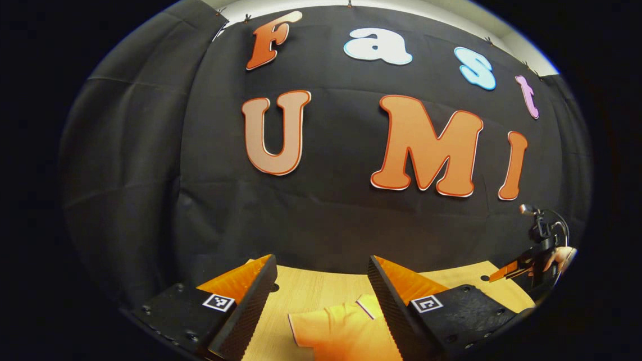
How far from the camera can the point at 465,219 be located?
0.468 m

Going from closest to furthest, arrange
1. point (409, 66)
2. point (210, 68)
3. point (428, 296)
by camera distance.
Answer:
point (428, 296)
point (409, 66)
point (210, 68)

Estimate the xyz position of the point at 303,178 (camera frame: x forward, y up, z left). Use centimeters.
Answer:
(57.6, 0.8, 5.8)

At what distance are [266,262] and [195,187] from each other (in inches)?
25.25

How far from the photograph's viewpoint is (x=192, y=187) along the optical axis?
0.584 m

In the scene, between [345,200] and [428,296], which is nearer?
[428,296]

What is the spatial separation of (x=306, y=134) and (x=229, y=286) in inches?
20.34

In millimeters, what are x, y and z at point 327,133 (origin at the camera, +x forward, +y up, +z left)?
(530, 163, -18)

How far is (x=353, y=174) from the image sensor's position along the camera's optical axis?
1.758 ft

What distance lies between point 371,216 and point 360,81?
49.5cm

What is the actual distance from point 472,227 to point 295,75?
89.1 cm

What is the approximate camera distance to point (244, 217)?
0.662 m

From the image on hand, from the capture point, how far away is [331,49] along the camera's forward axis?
473 mm

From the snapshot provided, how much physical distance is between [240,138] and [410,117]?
0.602m

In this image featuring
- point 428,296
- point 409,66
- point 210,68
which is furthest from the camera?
point 210,68

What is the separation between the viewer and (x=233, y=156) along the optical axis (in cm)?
63.2

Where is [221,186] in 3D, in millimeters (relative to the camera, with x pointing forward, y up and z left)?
(627, -26, 392)

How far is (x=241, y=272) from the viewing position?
110 mm

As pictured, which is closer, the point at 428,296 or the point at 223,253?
the point at 428,296

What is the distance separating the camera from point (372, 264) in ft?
0.440

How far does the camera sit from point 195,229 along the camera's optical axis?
59.7cm

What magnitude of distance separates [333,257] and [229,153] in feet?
1.950

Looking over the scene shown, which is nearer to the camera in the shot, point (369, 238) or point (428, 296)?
point (428, 296)
